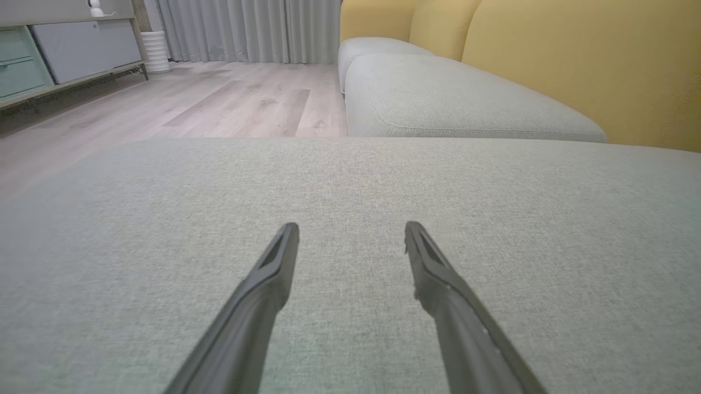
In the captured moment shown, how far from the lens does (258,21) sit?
295.3 cm

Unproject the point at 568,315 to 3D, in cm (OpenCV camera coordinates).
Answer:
(12.4, 6.0, 14.7)

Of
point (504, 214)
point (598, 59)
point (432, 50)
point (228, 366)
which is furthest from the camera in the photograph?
point (432, 50)

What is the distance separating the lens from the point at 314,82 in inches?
92.48

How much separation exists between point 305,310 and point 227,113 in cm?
172.1

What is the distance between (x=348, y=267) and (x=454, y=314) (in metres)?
0.102

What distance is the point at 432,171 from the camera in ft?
0.895

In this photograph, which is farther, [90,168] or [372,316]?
[90,168]

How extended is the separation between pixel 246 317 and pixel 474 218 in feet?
0.624

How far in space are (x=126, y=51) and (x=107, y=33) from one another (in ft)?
0.667

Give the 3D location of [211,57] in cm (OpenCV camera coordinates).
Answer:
(-165.1, -181.4, 313.0)

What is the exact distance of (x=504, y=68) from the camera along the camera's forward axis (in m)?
1.035

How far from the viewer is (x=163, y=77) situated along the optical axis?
7.756 ft

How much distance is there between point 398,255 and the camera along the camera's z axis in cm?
17.7

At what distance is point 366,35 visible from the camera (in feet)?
7.732

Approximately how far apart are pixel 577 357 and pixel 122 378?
0.727 feet

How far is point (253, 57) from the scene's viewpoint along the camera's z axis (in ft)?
10.358

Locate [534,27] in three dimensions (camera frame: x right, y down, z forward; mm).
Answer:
(623, -615, 872)

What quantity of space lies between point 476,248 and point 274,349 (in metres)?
0.141

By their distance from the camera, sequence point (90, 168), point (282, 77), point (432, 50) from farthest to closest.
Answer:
1. point (282, 77)
2. point (432, 50)
3. point (90, 168)

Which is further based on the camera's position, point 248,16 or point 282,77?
point 248,16

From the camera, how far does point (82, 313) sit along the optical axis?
14.2 cm
